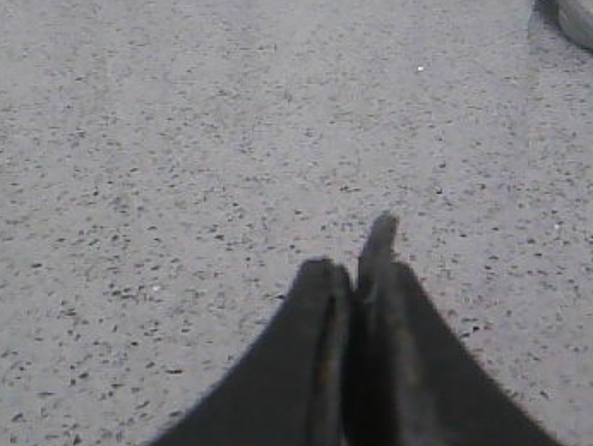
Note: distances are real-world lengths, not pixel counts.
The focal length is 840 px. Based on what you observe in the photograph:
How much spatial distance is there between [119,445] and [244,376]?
12.3 cm

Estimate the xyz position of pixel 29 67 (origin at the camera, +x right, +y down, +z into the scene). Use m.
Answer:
(-0.121, -0.071, 0.392)

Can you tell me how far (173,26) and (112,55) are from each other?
4.8cm

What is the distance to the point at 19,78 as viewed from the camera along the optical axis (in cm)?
38.2

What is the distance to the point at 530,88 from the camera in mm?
368

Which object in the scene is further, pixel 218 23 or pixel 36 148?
pixel 218 23

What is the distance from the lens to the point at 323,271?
11.8 centimetres

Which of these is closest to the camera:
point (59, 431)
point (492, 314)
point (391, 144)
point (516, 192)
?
point (59, 431)

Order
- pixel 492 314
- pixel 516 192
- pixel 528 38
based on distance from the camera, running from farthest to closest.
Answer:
pixel 528 38
pixel 516 192
pixel 492 314

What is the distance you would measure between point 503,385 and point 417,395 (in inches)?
5.78

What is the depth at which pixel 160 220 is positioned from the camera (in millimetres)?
280

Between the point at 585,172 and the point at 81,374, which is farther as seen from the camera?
the point at 585,172

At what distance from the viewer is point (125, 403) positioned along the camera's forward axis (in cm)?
21.2

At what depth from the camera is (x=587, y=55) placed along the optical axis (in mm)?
402

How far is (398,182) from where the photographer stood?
29.8 cm

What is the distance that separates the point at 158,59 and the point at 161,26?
47 millimetres

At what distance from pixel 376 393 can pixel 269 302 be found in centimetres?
15.0

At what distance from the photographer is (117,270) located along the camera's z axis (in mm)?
258

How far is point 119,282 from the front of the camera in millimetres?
253

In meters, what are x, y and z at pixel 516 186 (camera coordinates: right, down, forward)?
(0.079, -0.013, 0.296)

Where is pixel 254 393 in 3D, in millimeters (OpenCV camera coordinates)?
(-4, 16, 84)

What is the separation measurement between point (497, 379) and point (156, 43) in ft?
0.866
